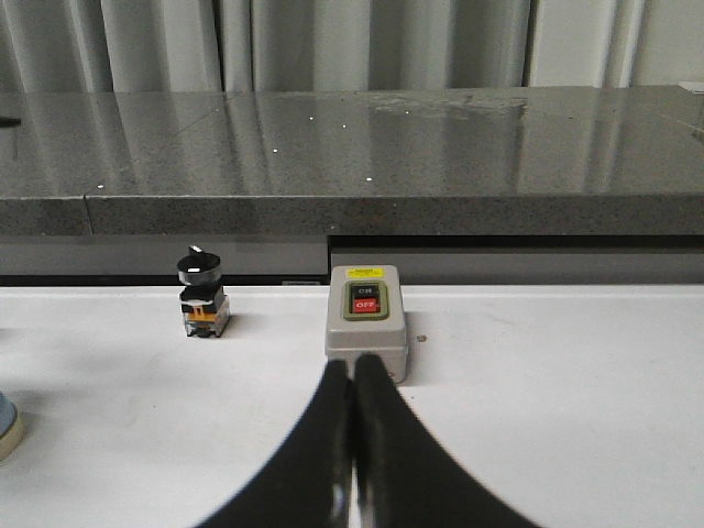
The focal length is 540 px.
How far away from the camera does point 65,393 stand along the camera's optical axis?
0.40 m

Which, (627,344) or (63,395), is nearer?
(63,395)

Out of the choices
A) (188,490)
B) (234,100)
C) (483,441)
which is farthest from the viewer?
(234,100)

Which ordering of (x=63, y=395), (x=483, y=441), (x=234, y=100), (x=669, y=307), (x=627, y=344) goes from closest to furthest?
(x=483, y=441)
(x=63, y=395)
(x=627, y=344)
(x=669, y=307)
(x=234, y=100)

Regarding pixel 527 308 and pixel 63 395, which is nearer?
pixel 63 395

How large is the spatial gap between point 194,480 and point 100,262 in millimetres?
294

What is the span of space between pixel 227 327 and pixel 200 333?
25mm

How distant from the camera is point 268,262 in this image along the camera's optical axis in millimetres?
539

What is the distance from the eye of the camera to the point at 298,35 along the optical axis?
3.493ft

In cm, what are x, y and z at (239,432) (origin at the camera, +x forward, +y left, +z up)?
(35.9, 7.2, -12.0)

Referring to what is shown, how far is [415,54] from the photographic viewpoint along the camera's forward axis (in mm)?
1090

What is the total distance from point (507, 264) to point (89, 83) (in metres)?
0.93

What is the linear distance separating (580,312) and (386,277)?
0.18m

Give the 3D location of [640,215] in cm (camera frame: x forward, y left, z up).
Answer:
(48.2, -25.8, 3.2)

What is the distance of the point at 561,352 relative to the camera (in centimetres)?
42.9

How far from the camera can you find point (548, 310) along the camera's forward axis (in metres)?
0.48

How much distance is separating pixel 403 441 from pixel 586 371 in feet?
1.23

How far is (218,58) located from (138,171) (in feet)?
1.83

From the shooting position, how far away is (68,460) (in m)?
0.34

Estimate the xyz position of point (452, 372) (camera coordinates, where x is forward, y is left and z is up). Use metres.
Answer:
(0.409, -0.079, -0.091)

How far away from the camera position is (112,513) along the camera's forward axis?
306mm

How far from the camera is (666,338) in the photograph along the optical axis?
44.4 centimetres
